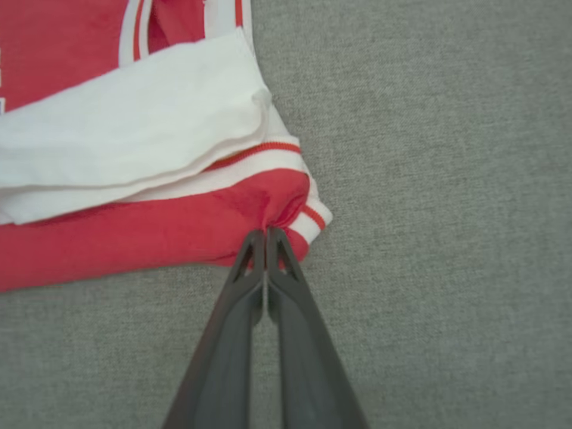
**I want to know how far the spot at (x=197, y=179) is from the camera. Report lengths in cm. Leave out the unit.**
10.6

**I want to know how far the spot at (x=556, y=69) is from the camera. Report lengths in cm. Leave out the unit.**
14.0

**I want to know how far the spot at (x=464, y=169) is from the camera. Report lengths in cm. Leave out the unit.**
12.8

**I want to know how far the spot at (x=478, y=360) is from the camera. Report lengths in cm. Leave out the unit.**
11.6

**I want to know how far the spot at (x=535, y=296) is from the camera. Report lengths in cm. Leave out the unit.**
11.9

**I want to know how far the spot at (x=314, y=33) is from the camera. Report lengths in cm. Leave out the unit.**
13.9

